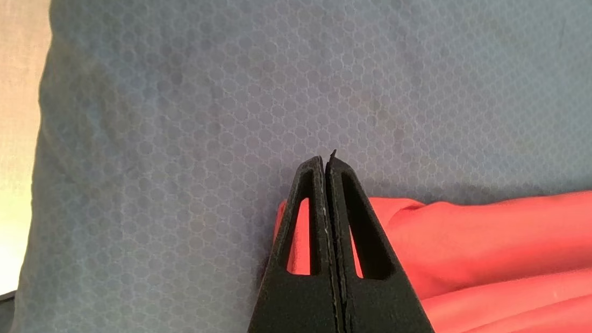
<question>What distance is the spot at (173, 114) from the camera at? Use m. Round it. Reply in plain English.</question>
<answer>In this image, the depth of the spot at (173, 114) is roughly 0.17 m.</answer>
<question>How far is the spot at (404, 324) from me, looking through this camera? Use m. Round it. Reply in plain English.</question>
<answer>The camera is separated from the spot at (404, 324) by 0.07 m.</answer>
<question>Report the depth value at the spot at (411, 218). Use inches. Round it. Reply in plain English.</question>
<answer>The z-distance from the camera to the spot at (411, 218) is 8 in.</answer>
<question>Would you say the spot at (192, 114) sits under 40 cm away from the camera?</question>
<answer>yes</answer>
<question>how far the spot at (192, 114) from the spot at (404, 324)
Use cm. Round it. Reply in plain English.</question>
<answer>The vector from the spot at (192, 114) to the spot at (404, 324) has a length of 14 cm.</answer>
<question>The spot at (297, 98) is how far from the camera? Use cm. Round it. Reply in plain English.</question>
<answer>Seen from the camera, the spot at (297, 98) lies at a depth of 19 cm.</answer>
